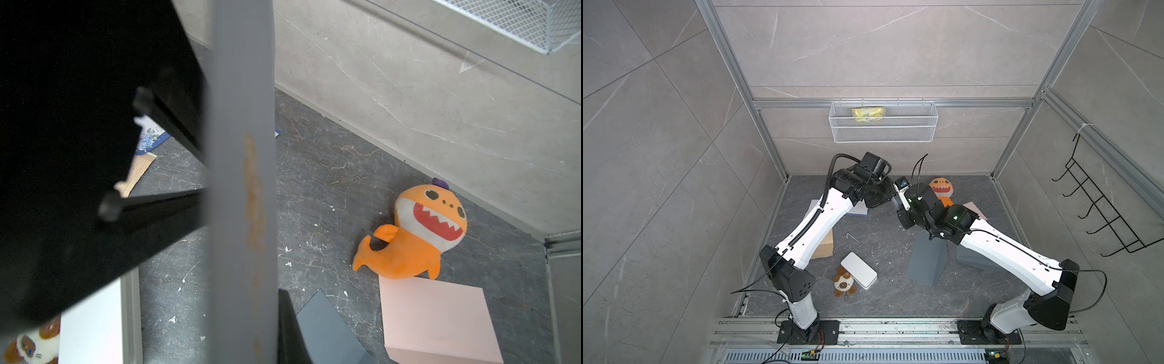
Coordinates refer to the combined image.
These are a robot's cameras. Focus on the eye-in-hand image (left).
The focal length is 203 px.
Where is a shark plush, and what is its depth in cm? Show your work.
Pixel: (418, 237)
Edge pixels: (384, 277), (454, 193)
Size in pixels = sqrt((454 - 384)**2 + (277 - 193)**2) = 109 px
Actual size ~ 19.6 cm
Depth = focal length * actual size / size in pixels = 203 * 19.6 / 109 = 36.5 cm
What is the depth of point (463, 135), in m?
0.431
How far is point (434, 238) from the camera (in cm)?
34.6
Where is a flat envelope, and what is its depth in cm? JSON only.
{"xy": [437, 318], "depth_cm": 36.7}
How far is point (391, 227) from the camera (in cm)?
38.6
